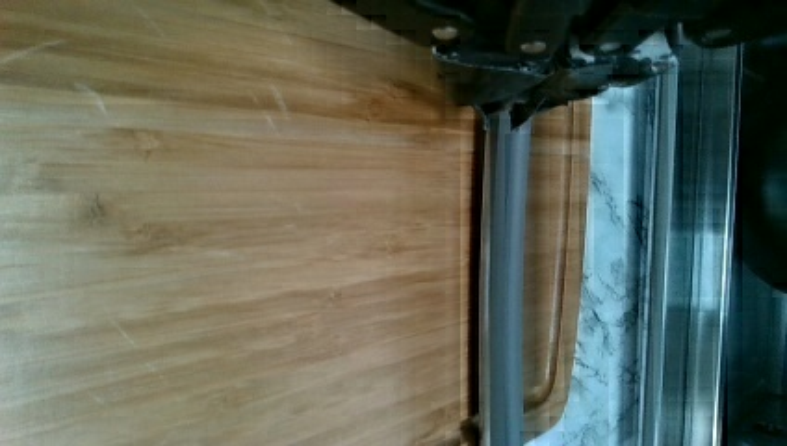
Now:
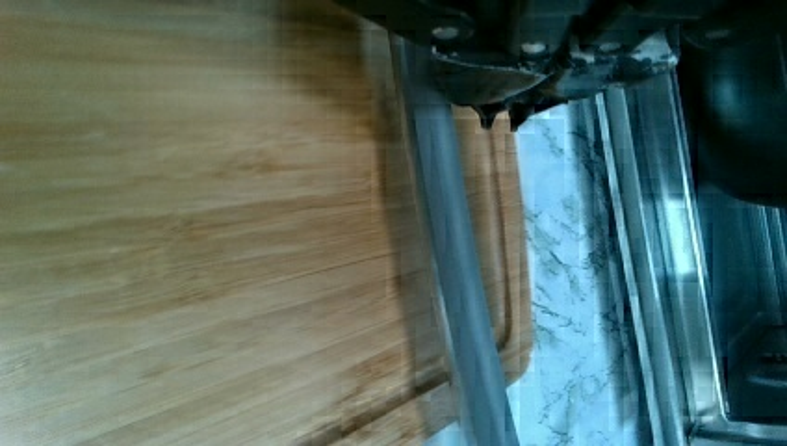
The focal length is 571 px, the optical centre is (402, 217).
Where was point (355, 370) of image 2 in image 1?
[434, 414]
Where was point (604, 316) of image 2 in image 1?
[625, 369]
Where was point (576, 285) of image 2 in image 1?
[608, 340]
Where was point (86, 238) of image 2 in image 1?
[273, 307]
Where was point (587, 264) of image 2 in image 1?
[621, 323]
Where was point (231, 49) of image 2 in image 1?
[386, 152]
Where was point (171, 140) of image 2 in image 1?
[336, 229]
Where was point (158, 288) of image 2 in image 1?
[312, 345]
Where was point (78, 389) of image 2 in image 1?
[253, 420]
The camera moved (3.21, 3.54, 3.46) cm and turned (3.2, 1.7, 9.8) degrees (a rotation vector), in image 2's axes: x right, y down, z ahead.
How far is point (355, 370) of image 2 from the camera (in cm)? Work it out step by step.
Same point in image 1: (434, 414)
Lens distortion: small
Corrected for the turn = (434, 414) rotated by (-3.2, -1.7, -9.8) degrees = (454, 443)
Disparity in x = 454 - 355 = 99 px
Pixels from centre = 454 - 402 = 52 px
Depth = (focal length * move right - pixels from centre * move ahead) / disparity = (571 * 3.21 - 52 * 3.46) / 99 = (1832.91 - 179.92) / 99 = 1652.99 / 99 = 16.7 cm
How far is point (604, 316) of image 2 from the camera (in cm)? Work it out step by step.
Same point in image 1: (625, 369)
Lens distortion: small
Corrected for the turn = (625, 369) rotated by (-3.2, -1.7, -9.8) degrees = (634, 362)
Disparity in y = 362 - 316 = 46 px
Pixels from centre = 362 - 217 = 145 px
Depth = (focal length * move down - pixels from centre * move ahead) / disparity = (571 * 3.54 - 145 * 3.46) / 46 = (2021.34 - 501.7) / 46 = 1519.64 / 46 = 33.0 cm
